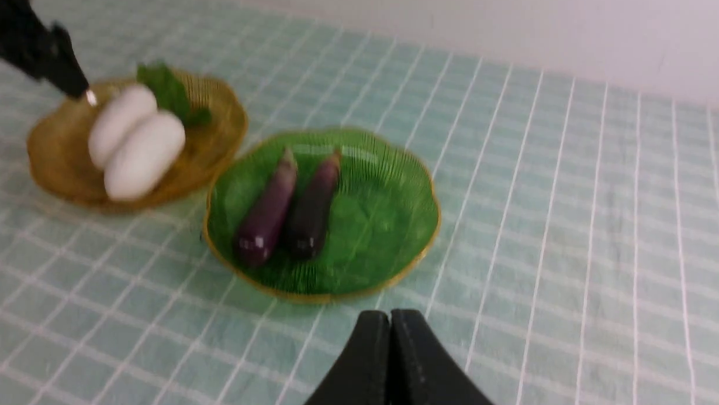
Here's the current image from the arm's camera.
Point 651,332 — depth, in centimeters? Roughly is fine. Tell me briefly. The z-distance from the camera to point 651,332 is 50 cm.
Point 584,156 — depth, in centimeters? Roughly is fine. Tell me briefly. The z-distance from the camera to point 584,156 is 69 cm.
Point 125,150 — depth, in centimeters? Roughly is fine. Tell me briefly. The z-distance from the camera to point 125,150 is 60 cm.
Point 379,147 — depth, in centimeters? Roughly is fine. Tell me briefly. The z-distance from the camera to point 379,147 is 64 cm.
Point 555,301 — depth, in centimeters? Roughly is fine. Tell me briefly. The z-distance from the camera to point 555,301 is 53 cm.
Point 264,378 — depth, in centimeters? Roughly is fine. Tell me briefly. The z-distance from the camera to point 264,378 is 47 cm.
